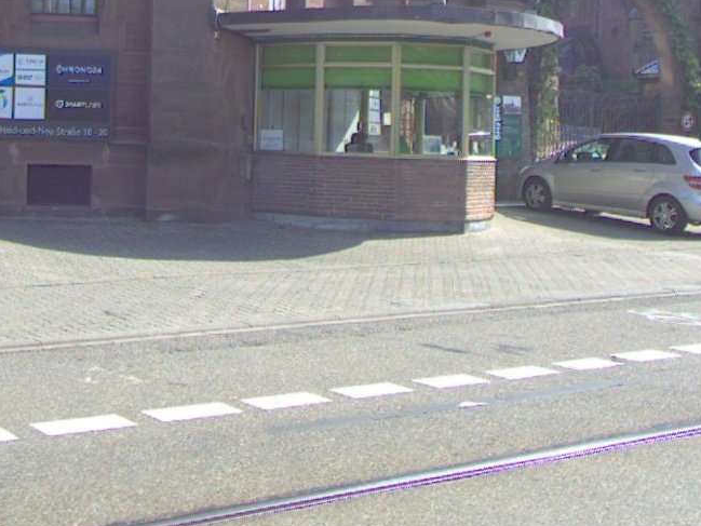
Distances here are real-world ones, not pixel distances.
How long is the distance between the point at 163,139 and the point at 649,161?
28.2ft

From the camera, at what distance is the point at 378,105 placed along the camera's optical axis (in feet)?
65.8

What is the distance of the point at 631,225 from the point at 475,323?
1002 centimetres

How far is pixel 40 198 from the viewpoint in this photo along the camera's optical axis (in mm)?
15909

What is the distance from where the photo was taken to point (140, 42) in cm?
1611

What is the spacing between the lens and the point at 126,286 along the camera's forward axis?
10.5 metres

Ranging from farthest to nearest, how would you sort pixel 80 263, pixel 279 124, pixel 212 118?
pixel 279 124
pixel 212 118
pixel 80 263

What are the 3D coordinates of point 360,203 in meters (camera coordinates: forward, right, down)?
(16.44, 0.11, -0.86)

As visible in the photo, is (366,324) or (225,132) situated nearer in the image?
(366,324)

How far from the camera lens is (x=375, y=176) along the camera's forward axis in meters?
16.4

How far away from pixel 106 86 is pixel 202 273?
19.1 feet

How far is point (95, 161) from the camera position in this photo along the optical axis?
52.8ft

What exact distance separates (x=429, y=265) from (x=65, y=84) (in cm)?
637

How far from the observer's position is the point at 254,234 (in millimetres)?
14764

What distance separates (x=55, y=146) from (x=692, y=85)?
16.3 m

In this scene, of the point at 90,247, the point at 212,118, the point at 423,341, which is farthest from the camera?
the point at 212,118

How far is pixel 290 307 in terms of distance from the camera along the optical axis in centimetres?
1011

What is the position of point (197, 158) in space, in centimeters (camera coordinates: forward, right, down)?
(1608, -232, -150)

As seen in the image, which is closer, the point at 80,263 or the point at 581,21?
the point at 80,263

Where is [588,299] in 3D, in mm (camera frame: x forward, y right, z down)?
(11482, 2293, 323)

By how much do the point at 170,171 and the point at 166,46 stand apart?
1.83 metres

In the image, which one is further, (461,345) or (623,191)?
(623,191)

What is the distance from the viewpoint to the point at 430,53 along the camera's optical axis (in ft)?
54.3
